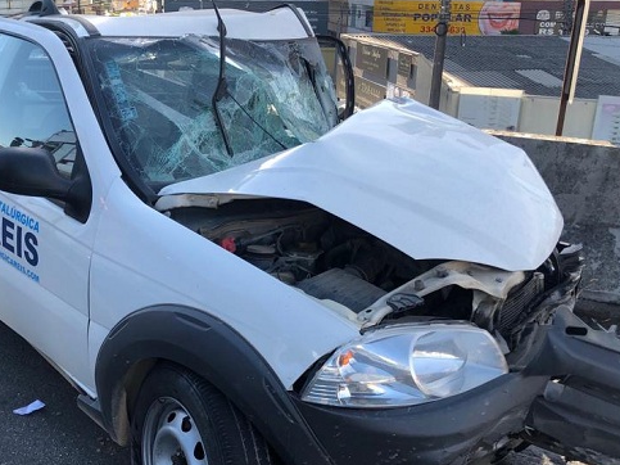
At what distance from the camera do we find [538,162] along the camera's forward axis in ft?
17.7

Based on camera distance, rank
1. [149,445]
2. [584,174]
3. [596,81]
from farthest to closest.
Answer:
1. [596,81]
2. [584,174]
3. [149,445]

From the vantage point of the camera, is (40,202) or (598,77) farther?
(598,77)

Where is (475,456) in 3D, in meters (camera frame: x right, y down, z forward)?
(0.51, 0.69, 2.21)

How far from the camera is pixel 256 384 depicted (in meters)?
2.16

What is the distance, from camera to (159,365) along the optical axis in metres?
2.52

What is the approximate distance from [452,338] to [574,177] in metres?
3.51

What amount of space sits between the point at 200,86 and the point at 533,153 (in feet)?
9.86

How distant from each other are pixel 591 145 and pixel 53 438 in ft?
13.5

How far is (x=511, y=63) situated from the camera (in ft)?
125

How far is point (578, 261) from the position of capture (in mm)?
3118

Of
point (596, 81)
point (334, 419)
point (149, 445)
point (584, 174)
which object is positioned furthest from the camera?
point (596, 81)

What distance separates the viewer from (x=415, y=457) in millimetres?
2068

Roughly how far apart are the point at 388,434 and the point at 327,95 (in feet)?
8.36

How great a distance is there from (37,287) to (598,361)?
2.25m

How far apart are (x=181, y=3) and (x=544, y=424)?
7385cm

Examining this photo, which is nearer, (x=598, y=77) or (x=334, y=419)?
(x=334, y=419)

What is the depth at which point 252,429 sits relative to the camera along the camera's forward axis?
2262 mm

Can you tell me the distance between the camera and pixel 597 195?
533 centimetres

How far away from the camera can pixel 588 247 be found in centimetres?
535

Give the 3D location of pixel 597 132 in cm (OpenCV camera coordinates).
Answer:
(928, -321, 2394)

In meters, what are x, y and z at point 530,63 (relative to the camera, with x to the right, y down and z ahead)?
(11.42, -8.74, 38.31)

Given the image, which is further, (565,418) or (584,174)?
(584,174)
